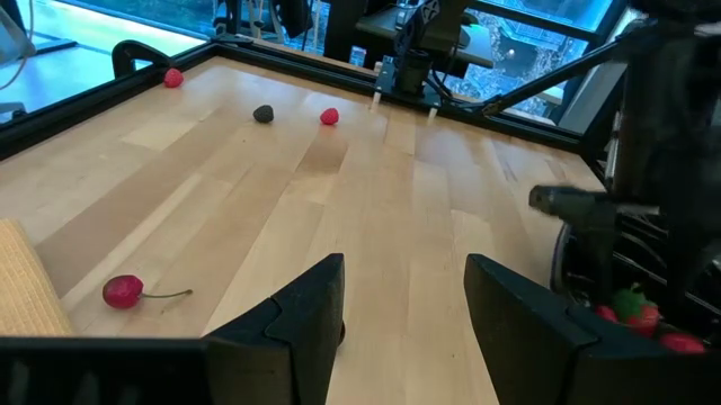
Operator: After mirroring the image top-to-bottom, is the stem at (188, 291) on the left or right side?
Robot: Left.
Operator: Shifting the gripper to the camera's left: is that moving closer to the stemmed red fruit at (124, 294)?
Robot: Yes.
